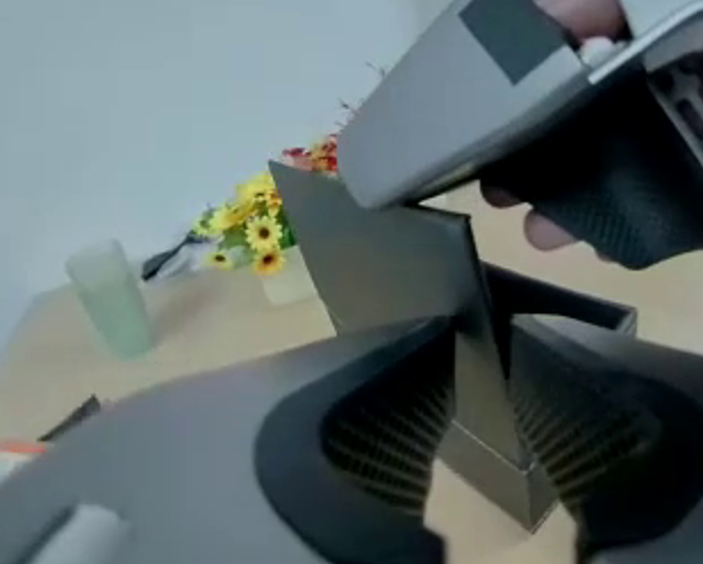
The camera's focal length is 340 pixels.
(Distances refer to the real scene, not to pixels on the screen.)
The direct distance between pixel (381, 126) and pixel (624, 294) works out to 35.0 cm.
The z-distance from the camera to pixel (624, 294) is 29.7 cm.
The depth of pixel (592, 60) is 4.6 cm.
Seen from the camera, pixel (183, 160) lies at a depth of 78.9 cm.
